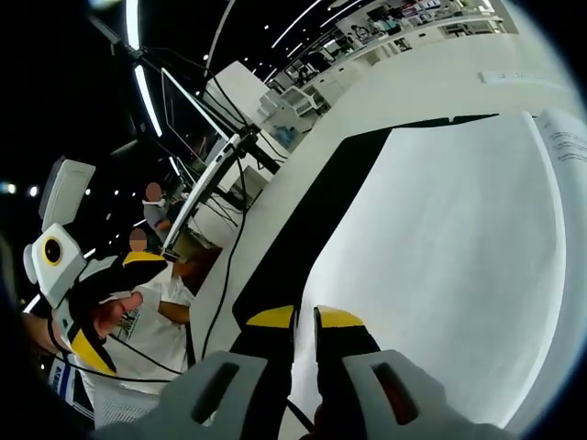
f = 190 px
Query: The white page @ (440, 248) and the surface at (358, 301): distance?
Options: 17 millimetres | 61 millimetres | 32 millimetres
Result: 61 millimetres
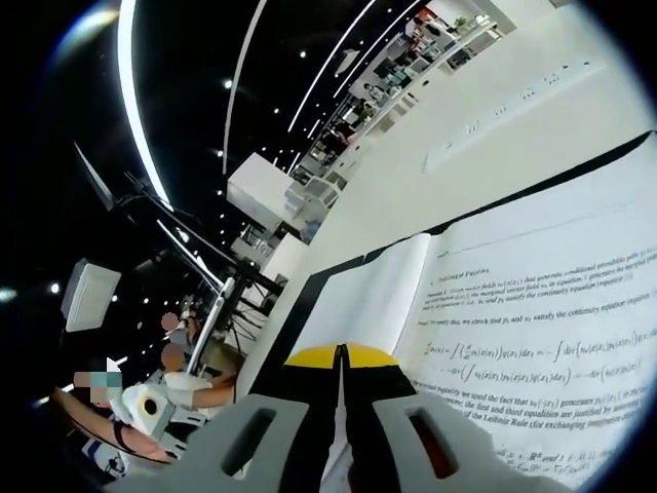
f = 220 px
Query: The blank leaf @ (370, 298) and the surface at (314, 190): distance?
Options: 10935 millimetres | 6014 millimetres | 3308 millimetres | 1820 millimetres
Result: 3308 millimetres
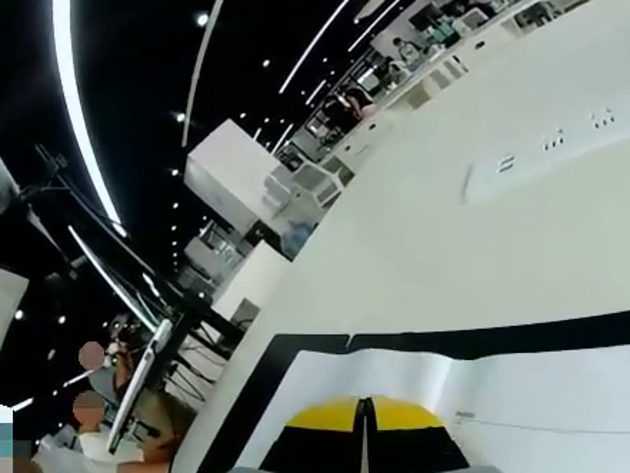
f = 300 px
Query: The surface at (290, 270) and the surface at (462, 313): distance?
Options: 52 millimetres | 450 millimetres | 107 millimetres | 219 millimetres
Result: 450 millimetres
